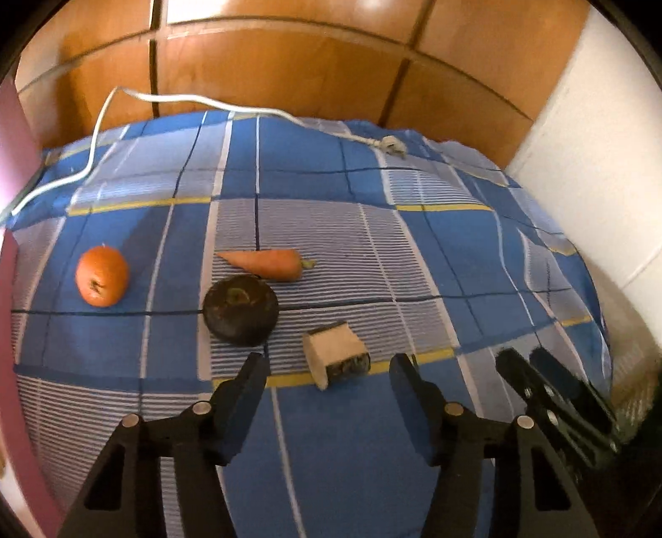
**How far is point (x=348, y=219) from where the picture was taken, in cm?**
22.8 centimeters

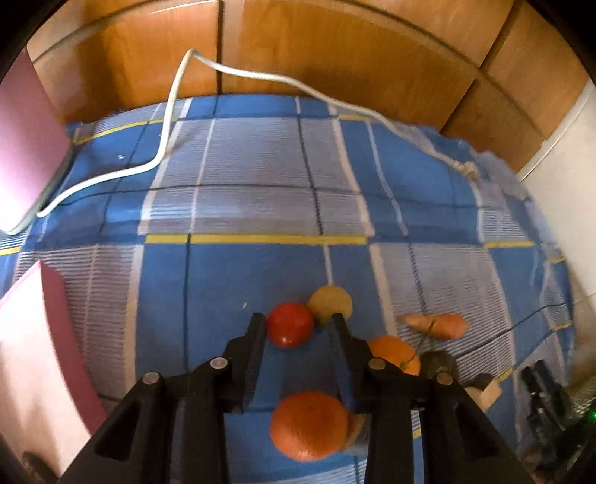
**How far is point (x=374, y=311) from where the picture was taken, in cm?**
15.1 centimeters

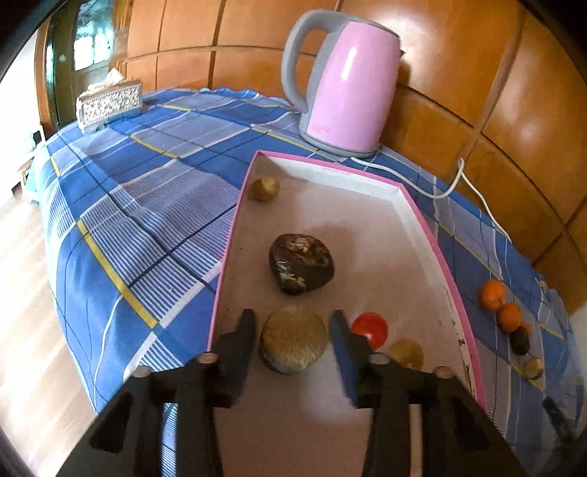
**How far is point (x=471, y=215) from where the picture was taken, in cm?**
35.5 centimeters

